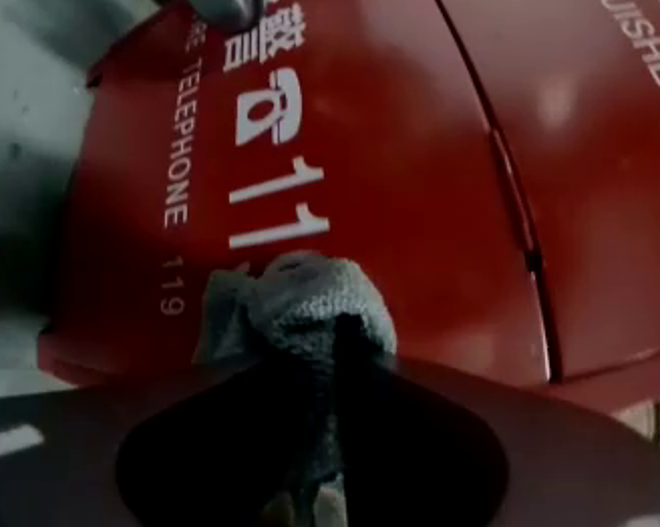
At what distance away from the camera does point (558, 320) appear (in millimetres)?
88

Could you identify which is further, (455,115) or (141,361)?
(141,361)

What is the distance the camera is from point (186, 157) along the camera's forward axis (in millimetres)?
159

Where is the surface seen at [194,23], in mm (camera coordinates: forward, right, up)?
(180, -110, 186)

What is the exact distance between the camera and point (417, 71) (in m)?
0.113

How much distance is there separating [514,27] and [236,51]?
0.520ft

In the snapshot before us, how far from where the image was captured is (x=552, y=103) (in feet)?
0.297

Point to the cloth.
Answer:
(290,294)

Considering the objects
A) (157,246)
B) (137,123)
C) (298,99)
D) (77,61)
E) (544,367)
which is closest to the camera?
(544,367)

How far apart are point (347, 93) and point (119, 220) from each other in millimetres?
165

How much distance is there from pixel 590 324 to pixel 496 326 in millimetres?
32

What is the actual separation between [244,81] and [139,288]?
0.134m

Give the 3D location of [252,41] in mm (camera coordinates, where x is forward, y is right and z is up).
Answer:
(152, -49, 135)

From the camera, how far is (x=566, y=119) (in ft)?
0.291

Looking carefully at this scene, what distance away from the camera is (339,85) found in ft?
0.414

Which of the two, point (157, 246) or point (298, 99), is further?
point (157, 246)

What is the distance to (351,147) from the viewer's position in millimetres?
121

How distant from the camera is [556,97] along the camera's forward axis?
0.295 feet
